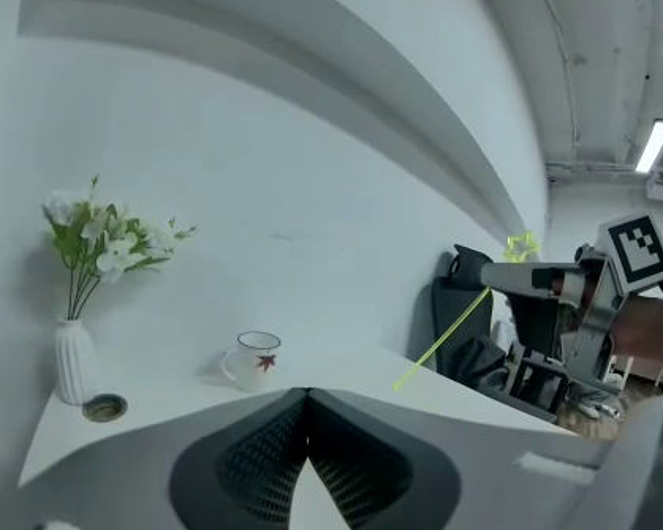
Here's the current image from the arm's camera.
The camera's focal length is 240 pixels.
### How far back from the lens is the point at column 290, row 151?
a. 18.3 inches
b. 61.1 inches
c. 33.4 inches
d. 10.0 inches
a

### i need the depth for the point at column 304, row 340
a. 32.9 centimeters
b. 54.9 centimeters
b

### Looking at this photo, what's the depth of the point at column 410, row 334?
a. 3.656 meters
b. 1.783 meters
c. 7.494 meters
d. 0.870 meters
d

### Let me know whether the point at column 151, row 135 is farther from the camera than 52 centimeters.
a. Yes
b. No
b

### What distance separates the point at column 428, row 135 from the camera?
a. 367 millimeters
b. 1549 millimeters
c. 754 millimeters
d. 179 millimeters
c

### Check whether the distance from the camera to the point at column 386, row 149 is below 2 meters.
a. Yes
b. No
a

